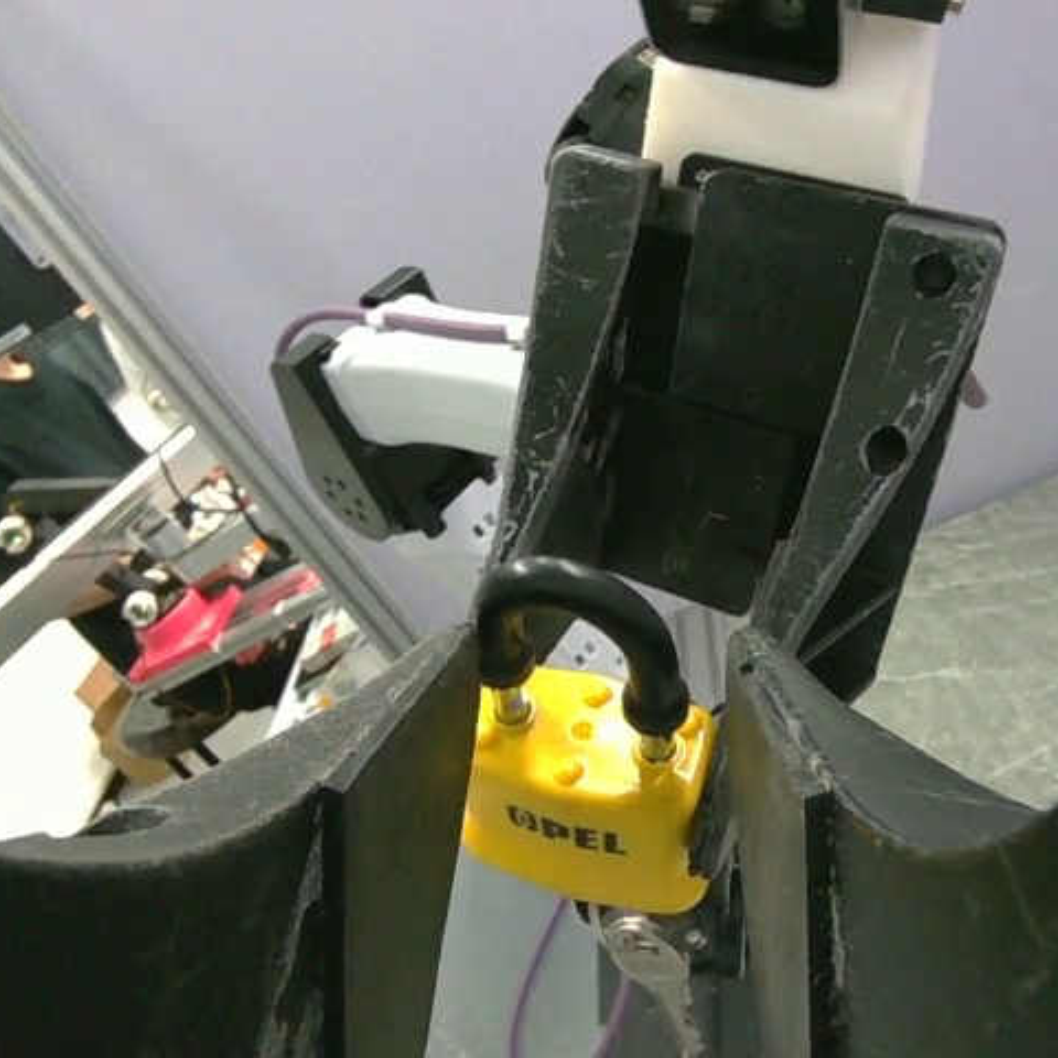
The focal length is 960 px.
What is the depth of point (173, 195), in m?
0.744
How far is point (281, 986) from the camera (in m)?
0.065
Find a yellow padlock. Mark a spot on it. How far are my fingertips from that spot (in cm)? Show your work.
Where the fingertips would meet: at (604, 645), depth ~ 14.9 cm
Yellow padlock: at (580, 810), depth ~ 15.9 cm
Ahead = object depth - fingertip depth = 15.9 - 14.9 = 1.0 cm
Right of the fingertips ~ -0.4 cm
Down from the fingertips ~ 2.9 cm
Distance = sqrt(ahead**2 + right**2 + down**2) = sqrt(1.0**2 + (-0.4)**2 + 2.9**2) = 3.1 cm
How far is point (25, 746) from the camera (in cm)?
277.4
